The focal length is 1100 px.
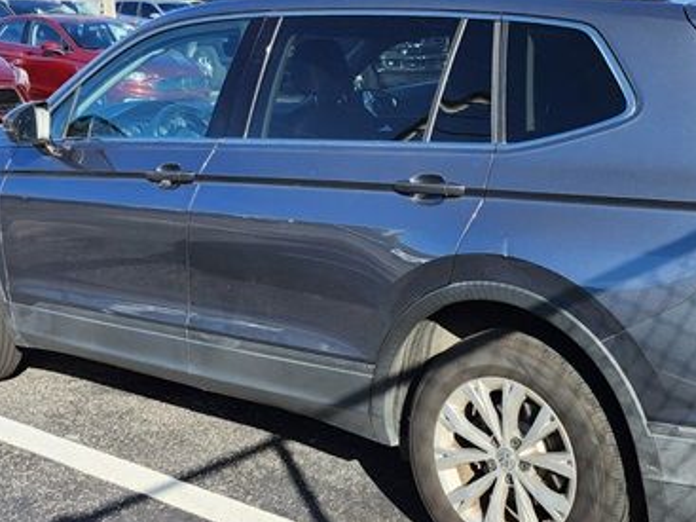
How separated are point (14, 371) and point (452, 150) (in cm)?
274

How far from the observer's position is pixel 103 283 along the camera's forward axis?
4.44 metres

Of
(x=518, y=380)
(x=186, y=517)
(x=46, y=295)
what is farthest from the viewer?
(x=46, y=295)

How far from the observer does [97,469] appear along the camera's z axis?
4270 millimetres

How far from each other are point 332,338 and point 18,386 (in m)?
2.15

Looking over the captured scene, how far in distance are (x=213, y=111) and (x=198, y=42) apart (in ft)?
1.19

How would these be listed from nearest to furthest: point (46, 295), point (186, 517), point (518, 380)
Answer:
point (518, 380) < point (186, 517) < point (46, 295)

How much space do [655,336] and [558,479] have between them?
59cm

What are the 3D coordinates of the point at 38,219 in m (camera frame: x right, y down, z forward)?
(-1.26, -0.17, 4.64)

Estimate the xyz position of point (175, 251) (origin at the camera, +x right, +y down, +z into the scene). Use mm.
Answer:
(-628, -35, 4110)

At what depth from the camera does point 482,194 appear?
10.7 ft

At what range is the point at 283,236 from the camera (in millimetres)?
3732

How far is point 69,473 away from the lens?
424cm

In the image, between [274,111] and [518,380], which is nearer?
[518,380]

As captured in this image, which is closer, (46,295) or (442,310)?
(442,310)

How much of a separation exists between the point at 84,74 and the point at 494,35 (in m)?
1.99

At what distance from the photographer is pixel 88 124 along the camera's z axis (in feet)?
15.3

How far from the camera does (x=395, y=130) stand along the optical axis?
362cm

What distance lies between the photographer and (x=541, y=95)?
10.8 ft

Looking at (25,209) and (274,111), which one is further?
(25,209)

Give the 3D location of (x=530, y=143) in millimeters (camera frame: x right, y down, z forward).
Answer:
(540, -349, 3242)

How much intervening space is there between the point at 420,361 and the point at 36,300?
6.45 ft

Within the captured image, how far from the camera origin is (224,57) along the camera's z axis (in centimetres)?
421
